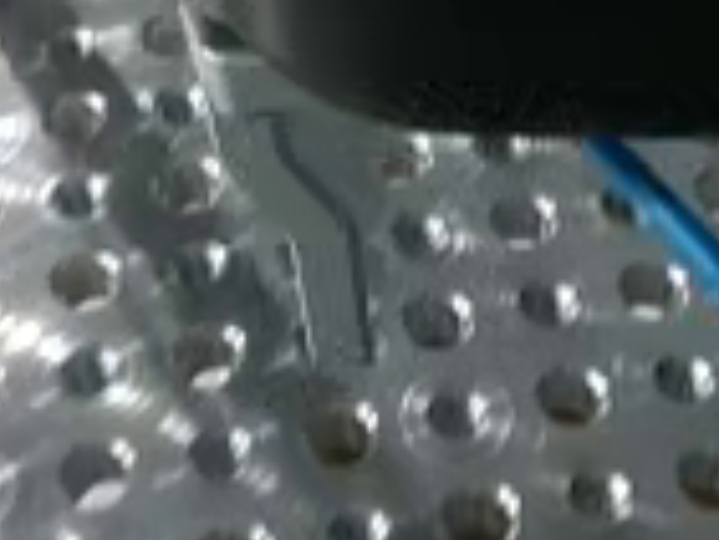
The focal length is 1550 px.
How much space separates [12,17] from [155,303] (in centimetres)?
5.7

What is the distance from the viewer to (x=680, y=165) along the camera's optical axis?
0.686ft

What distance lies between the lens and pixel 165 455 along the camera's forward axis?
18.7 cm

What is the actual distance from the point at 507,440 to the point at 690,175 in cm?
4.9

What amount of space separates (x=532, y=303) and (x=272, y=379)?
3.4 cm

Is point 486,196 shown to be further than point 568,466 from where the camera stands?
Yes

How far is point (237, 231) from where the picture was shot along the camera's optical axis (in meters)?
0.206

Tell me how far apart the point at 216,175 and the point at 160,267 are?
0.64 inches

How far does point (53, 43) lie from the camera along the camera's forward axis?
22.8 centimetres

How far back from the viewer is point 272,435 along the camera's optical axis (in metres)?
0.188

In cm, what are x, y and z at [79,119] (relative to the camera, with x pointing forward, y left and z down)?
(22.0, 3.8, -2.1)

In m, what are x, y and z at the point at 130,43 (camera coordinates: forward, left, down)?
(0.227, 0.033, -0.033)

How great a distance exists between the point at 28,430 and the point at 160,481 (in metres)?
0.018

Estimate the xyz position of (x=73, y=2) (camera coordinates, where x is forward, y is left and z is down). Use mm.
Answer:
(233, 41, -39)

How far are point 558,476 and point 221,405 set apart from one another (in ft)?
0.137

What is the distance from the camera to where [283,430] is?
0.188m

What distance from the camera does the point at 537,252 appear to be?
20.1 cm

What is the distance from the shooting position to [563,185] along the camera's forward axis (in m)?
0.207

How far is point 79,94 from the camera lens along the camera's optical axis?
22.2 centimetres
